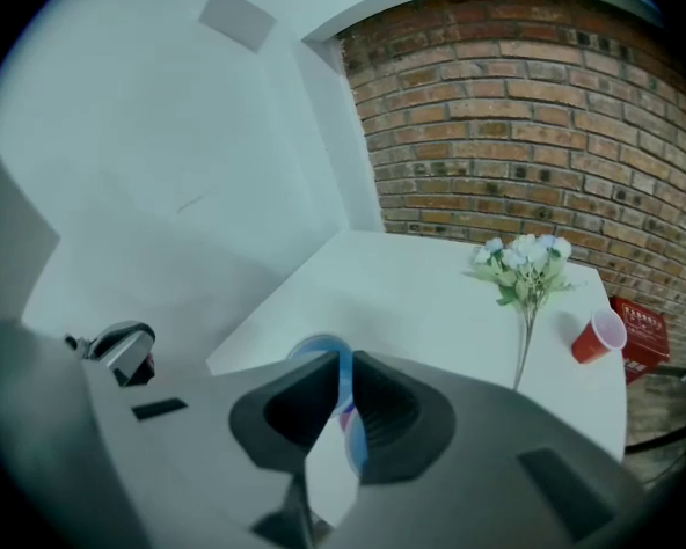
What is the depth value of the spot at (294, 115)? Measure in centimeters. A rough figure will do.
41 centimeters
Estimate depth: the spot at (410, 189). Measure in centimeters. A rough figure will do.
58 centimeters
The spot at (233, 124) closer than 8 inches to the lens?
nope
